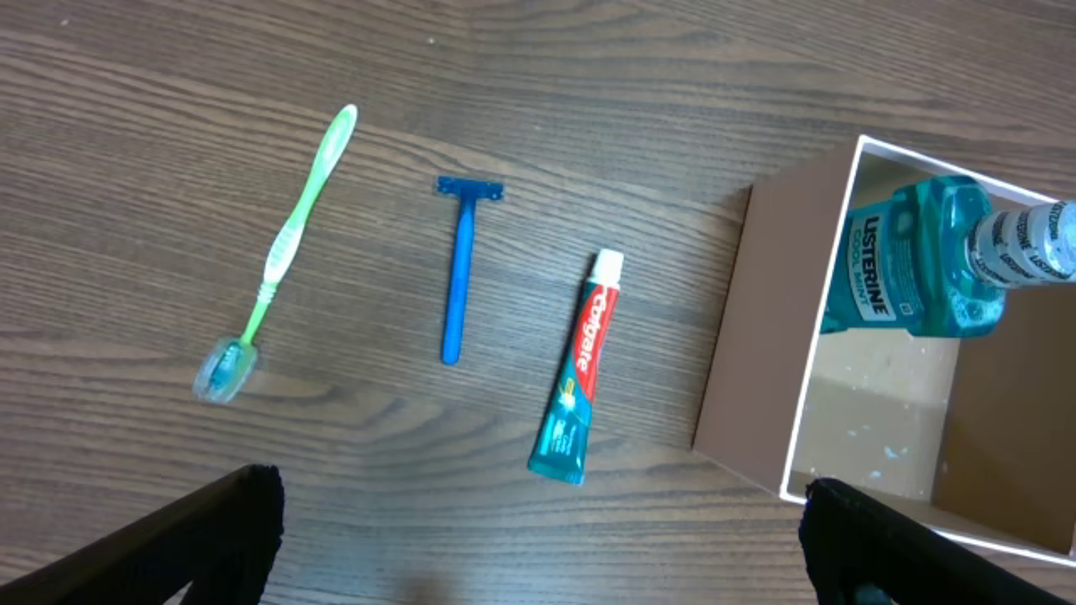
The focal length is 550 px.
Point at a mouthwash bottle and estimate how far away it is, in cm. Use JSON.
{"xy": [935, 252], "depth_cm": 24.2}
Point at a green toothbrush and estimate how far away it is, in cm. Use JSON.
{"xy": [226, 370], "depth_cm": 29.9}
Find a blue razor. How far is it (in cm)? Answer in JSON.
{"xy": [473, 190], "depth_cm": 33.5}
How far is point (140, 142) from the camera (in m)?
0.315
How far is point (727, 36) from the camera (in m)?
0.374
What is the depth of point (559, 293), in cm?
34.9
